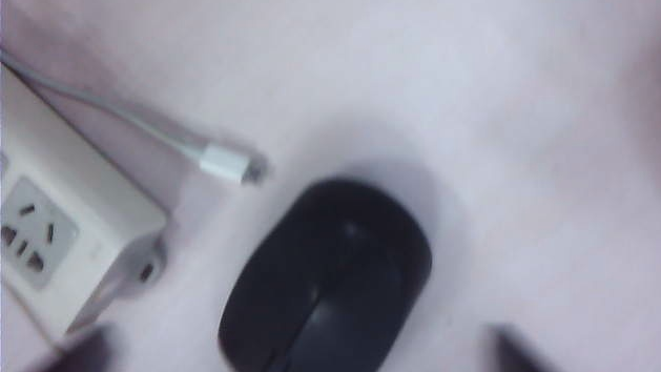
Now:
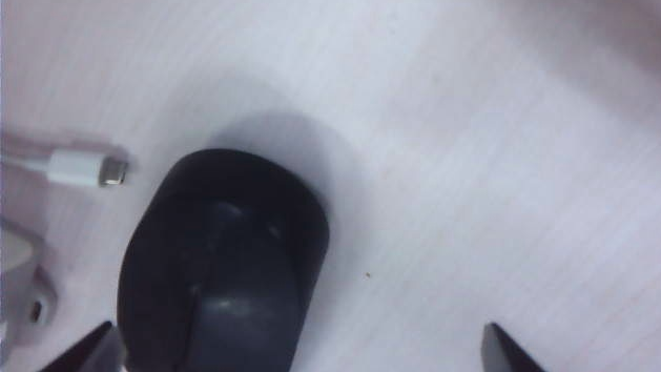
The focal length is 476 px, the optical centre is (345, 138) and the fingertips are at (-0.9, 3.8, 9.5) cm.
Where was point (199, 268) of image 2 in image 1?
[321, 272]
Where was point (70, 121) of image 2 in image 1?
[228, 122]
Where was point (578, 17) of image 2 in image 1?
out of view
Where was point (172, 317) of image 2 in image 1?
[287, 311]
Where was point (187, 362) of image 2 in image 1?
[288, 353]
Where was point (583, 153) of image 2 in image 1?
out of view
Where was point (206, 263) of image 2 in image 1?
[330, 271]
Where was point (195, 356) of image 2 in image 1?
[297, 350]
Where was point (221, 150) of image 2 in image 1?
[355, 180]
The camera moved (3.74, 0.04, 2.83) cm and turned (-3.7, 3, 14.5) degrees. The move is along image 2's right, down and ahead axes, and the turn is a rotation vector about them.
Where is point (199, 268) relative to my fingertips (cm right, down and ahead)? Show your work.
In image 1: (321, 272)
Lens distortion: small
Corrected for the turn = (321, 272) rotated by (3.7, -3, -14.5) degrees = (327, 245)
Disparity in x = 327 − 199 = 128 px
Pixels from centre = 327 − 345 = -18 px
Depth = (focal length × move right − pixels from centre × move ahead) ÷ disparity = (476 × 3.74 − (-18) × 2.83) ÷ 128 = (1780.24 − (-50.94)) ÷ 128 = 1831.18 ÷ 128 = 14.3 cm
Right of the camera = (x − centre x) × depth ÷ focal length = (199 − 345) × 14.3 ÷ 476 = -4.4 cm
Down from the camera = (y − centre y) × depth ÷ focal length = (268 − 138) × 14.3 ÷ 476 = 3.9 cm
From the fingertips = (right, down, depth) − fingertips = (-4.4, 3.9, 14.3) − (-0.9, 3.8, 9.5) = (-3.5, 0.1, 4.8) cm
Between the fingers? no
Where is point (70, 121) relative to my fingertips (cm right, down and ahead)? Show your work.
In image 1: (228, 122)
Lens distortion: small
Corrected for the turn = (228, 122) rotated by (3.7, -3, -14.5) degrees = (197, 125)
Disparity in x = 197 − 70 = 127 px
Pixels from centre = 197 − 345 = -148 px
Depth = (focal length × move right − pixels from centre × move ahead) ÷ disparity = (476 × 3.74 − (-148) × 2.83) ÷ 127 = (1780.24 − (-418.84)) ÷ 127 = 2199.08 ÷ 127 = 17.3 cm
Right of the camera = (x − centre x) × depth ÷ focal length = (70 − 345) × 17.3 ÷ 476 = -10.0 cm
Down from the camera = (y − centre y) × depth ÷ focal length = (121 − 138) × 17.3 ÷ 476 = -0.6 cm
From the fingertips = (right, down, depth) − fingertips = (-10.0, -0.6, 17.3) − (-0.9, 3.8, 9.5) = (-9.1, -4.4, 7.8) cm
Between the fingers? no
